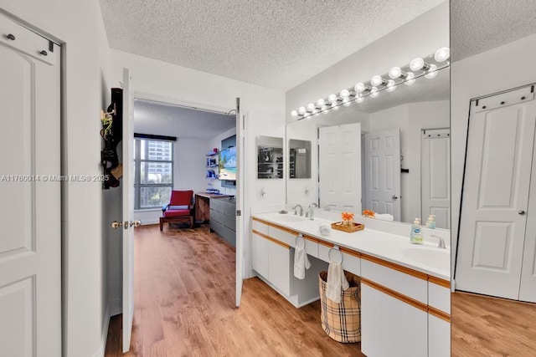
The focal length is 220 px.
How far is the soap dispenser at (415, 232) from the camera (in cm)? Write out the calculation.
Endpoints: (416, 217), (416, 244)
Real size ≈ 19.4 cm
Apparent size = 244 - 217 = 27 px
Distance from the camera = focal length · real size / apparent size = 220 · 19.4 / 27 = 158.1 cm
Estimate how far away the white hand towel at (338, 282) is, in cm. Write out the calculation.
Endpoints: (339, 262), (336, 303)
Real size ≈ 30.2 cm
Apparent size = √((339 - 336)² + (303 - 262)²) = 41 px
Distance from the camera = focal length · real size / apparent size = 220 · 30.2 / 41 = 162.0 cm
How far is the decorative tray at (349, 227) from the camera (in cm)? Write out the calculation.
Endpoints: (331, 227), (364, 228)
Real size ≈ 30.9 cm
Apparent size = √((364 - 331)² + (228 - 227)²) = 33 px
Distance from the camera = focal length · real size / apparent size = 220 · 30.9 / 33 = 206.0 cm
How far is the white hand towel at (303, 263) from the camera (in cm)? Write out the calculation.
Endpoints: (303, 248), (301, 279)
Real size ≈ 28.9 cm
Apparent size = √((303 - 301)² + (279 - 248)²) = 31 px
Distance from the camera = focal length · real size / apparent size = 220 · 28.9 / 31 = 205.1 cm
